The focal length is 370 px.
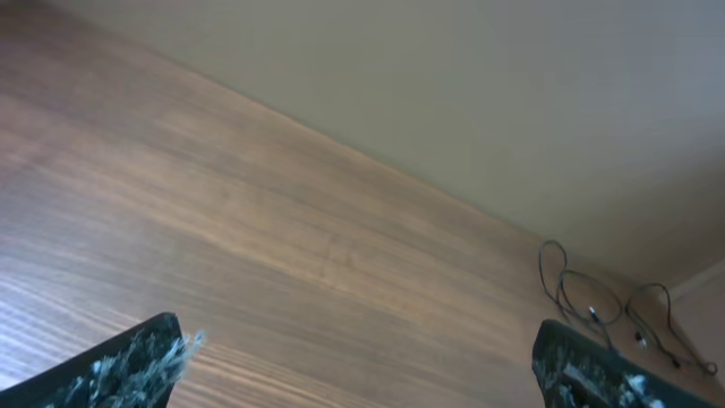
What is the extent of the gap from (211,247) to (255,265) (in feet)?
0.190

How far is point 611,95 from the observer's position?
692 millimetres

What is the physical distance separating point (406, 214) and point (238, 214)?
12.63 inches

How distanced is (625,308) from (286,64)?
3.067ft

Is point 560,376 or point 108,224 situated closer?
point 560,376

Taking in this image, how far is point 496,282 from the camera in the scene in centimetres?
68.6

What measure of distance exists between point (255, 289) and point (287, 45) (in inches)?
18.49

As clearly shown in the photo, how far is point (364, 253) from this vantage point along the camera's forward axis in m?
0.574

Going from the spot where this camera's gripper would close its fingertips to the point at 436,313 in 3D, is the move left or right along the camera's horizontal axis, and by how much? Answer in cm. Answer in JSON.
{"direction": "right", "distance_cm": 11.2}

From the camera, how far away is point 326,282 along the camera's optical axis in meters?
0.498

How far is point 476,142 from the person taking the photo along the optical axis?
777mm

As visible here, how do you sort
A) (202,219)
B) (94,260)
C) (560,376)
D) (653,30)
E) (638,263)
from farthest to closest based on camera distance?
(638,263) > (653,30) > (202,219) > (94,260) > (560,376)

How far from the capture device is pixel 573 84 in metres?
0.686

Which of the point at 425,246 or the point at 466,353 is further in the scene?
the point at 425,246

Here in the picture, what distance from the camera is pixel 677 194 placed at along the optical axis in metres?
0.808

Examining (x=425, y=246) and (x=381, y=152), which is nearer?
(x=425, y=246)

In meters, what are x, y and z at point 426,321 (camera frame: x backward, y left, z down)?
(-0.534, -0.092, 0.169)

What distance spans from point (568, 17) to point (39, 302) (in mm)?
813

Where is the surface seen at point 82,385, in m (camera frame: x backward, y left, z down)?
(-0.062, 0.048, 0.031)

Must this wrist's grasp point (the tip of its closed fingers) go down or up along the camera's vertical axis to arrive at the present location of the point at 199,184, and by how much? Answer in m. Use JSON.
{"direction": "up", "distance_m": 0.063}

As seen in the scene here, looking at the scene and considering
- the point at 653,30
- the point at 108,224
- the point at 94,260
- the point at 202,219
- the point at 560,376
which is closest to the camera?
the point at 560,376

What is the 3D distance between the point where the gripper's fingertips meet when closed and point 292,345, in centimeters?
34.9

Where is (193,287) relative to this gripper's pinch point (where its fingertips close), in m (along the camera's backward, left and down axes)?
(-0.309, 0.187, 0.058)

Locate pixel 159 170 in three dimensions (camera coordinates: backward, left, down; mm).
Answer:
(-500, 279, -47)

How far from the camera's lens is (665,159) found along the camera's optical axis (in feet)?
2.496

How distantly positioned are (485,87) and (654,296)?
0.780m

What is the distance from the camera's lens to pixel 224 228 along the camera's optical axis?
0.483 metres
